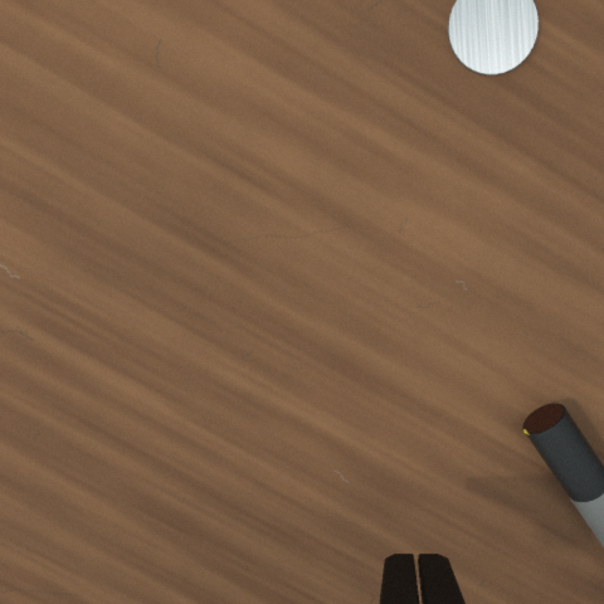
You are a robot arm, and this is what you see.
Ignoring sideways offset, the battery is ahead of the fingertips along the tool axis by 2.4 cm.
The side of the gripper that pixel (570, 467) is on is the right.
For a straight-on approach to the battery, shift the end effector 5.2 cm right and 0.7 cm up.
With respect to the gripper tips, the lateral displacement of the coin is 2.2 cm right.
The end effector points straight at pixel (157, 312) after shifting 7.8 cm left and 5.2 cm up.
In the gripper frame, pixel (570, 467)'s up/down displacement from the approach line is 1.0 cm up.
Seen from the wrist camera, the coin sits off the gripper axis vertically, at 13.1 cm up.
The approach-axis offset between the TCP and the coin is 4.4 cm.
